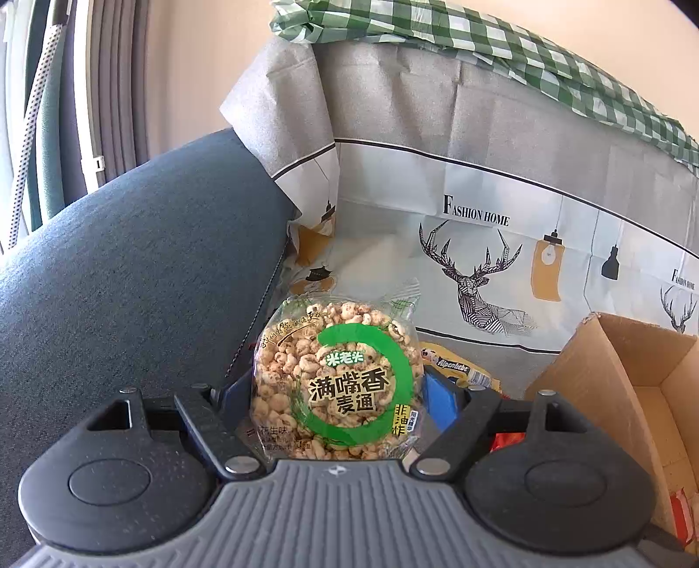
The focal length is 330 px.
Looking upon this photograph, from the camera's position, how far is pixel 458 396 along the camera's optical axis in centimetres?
10.0

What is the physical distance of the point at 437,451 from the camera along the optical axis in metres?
0.065

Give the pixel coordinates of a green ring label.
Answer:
[339,380]

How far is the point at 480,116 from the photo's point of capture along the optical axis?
1.327 feet

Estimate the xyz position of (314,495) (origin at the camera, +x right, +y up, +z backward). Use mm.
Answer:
(-5, -39, -53)

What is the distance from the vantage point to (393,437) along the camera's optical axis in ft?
0.405

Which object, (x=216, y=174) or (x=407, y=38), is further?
(x=407, y=38)

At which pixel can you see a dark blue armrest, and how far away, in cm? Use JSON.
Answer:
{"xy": [131, 280], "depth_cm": 15.8}

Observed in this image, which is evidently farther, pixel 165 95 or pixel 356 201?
pixel 165 95

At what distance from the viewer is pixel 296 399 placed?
0.125 metres

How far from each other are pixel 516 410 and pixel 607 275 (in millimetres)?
600

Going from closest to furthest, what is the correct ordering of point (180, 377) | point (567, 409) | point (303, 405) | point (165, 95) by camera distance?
1. point (567, 409)
2. point (303, 405)
3. point (180, 377)
4. point (165, 95)

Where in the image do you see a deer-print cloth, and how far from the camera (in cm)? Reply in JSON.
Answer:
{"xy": [476, 267], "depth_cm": 48.7}

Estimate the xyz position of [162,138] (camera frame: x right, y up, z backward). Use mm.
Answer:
(-437, 380, -654)

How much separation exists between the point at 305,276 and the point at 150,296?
0.937 ft

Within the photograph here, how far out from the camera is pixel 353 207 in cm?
45.7

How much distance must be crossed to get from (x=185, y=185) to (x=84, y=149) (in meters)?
0.380

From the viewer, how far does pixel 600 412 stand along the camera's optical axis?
0.197m

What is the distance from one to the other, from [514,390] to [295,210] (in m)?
0.329

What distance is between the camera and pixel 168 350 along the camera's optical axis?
0.527 ft
